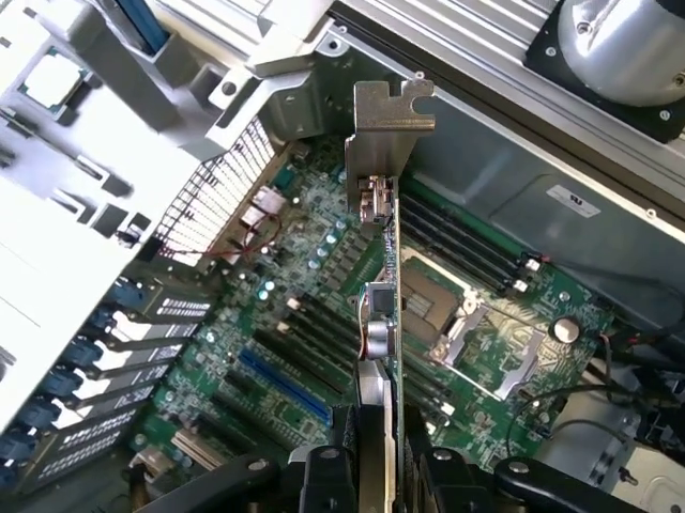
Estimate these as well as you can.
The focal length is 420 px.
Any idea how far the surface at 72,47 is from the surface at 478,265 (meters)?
0.335 m.

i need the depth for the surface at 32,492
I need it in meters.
0.258 m.

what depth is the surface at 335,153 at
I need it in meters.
0.377 m.

